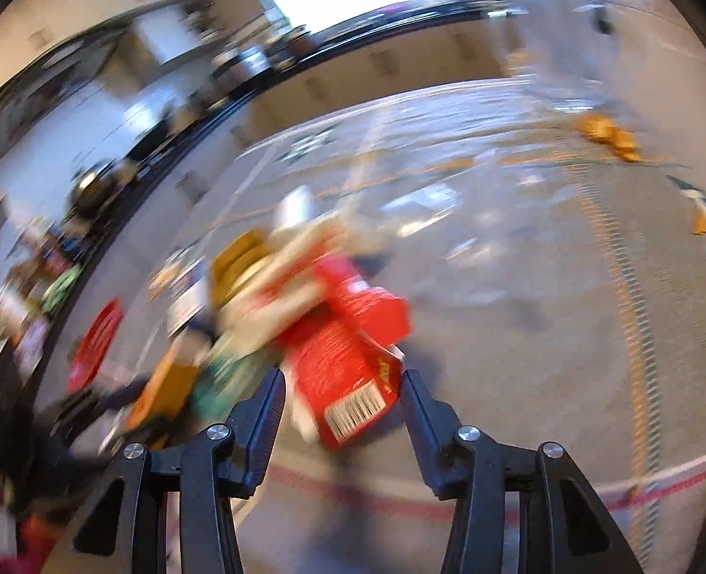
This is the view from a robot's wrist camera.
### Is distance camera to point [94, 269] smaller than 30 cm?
No

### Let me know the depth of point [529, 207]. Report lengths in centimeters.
Somewhere near 17.8 cm.

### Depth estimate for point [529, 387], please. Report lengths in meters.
Approximately 0.117 m.

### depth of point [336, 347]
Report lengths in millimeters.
Roughly 135 mm.

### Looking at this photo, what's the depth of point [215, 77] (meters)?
Roughly 1.262 m.

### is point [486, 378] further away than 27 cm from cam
No

